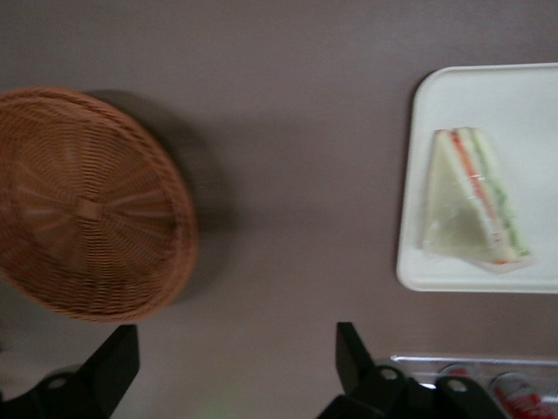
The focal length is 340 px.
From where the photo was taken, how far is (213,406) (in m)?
0.56

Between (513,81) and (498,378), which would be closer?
(513,81)

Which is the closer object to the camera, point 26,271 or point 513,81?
point 513,81

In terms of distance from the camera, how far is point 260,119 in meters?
0.38

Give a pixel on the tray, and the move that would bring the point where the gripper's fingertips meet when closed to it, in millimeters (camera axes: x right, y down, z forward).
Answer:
(524, 113), offset (268, -158, 191)

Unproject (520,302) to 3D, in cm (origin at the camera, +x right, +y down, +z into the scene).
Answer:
(31.5, 11.6, 44.2)

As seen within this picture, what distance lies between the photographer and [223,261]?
0.46m

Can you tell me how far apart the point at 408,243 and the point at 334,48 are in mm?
241

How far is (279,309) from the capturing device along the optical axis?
0.48 metres

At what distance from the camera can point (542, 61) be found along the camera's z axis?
0.34m

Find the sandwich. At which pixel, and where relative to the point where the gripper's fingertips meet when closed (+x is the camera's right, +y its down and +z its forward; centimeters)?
(473, 199), offset (23.6, -6.9, 22.8)

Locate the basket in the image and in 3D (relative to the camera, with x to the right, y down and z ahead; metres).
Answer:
[88, 205], at (-0.242, -0.011, 0.423)

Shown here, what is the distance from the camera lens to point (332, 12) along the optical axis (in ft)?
1.10

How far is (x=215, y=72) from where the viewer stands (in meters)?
0.37

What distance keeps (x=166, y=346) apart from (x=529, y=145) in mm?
552

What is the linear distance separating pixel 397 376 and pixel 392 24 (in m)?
0.34

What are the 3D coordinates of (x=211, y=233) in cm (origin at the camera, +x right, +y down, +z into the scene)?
(-9.1, 2.5, 44.1)

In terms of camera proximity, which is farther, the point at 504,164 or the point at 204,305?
the point at 204,305

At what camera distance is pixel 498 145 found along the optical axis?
0.37 m

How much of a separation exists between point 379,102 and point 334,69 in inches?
2.38
